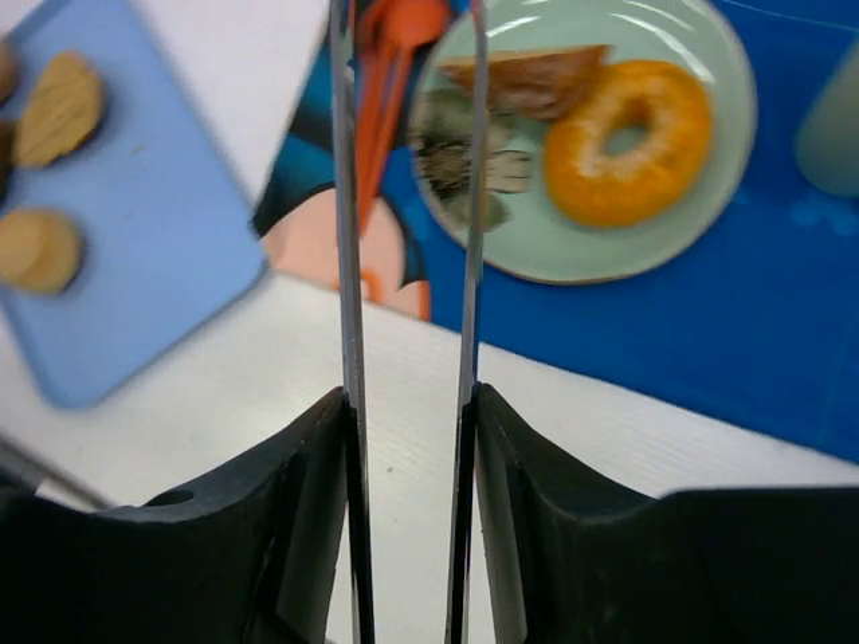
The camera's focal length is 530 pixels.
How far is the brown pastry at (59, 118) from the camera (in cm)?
42.4
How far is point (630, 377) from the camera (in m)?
0.315
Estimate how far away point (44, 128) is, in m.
0.417
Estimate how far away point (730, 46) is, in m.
0.307
